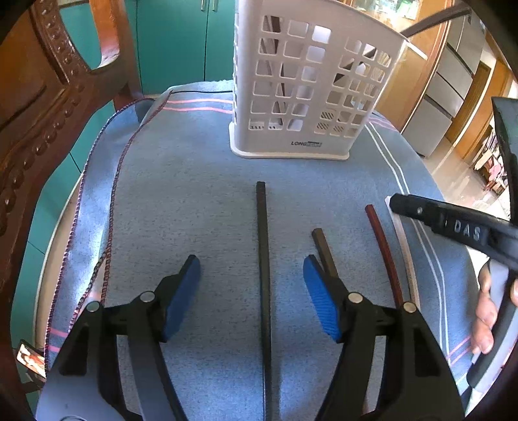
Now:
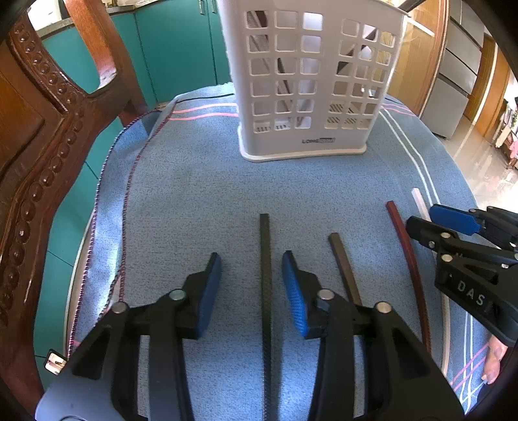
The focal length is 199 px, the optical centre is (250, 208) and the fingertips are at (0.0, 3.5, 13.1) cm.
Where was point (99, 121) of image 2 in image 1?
[96, 99]
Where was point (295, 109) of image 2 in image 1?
[290, 112]
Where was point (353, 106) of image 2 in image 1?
[341, 116]
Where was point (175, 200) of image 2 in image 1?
[165, 186]
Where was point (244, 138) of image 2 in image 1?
[237, 133]
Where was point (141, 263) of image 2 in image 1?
[128, 246]
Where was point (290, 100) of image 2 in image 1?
[284, 103]
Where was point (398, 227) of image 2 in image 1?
[376, 228]
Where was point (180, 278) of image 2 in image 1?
[168, 263]
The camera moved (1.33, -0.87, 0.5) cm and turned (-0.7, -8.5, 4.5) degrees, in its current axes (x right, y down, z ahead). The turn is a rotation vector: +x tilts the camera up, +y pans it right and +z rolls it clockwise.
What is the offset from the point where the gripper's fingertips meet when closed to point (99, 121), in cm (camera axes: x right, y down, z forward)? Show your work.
In image 1: (96, 99)
Lens distortion: too large to triangulate
Depth ≈ 13.0 cm
Right of the camera ≈ -13.9 cm
Down from the camera ≈ -7.9 cm
From the fingertips = (right, down, depth) - fingertips = (-13.9, -7.9, 13.0) - (0.0, 3.5, 13.1) = (-13.9, -11.4, -0.1) cm
Would closing now pinch that exact spot? no
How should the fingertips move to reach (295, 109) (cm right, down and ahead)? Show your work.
In image 1: (290, 112)
Lens distortion: too large to triangulate
Depth ≈ 14.1 cm
Right of the camera ≈ 3.6 cm
Down from the camera ≈ -7.8 cm
From the fingertips = (right, down, depth) - fingertips = (3.6, -7.8, 14.1) - (0.0, 3.5, 13.1) = (3.6, -11.3, 1.0) cm
Would closing now pinch that exact spot? no
